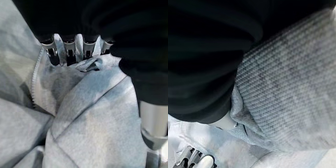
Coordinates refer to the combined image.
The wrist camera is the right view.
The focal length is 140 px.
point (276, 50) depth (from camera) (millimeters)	79
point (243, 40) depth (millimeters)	64
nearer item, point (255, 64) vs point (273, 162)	point (255, 64)
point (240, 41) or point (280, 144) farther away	point (280, 144)
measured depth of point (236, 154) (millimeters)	210
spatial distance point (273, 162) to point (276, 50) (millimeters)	160
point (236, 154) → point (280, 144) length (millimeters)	137
